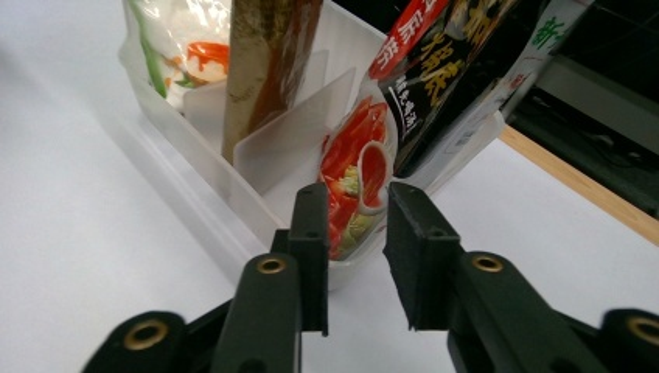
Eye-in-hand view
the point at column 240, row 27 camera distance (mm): 145
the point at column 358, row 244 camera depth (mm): 167
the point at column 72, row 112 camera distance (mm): 254
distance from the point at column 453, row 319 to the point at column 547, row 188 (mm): 303
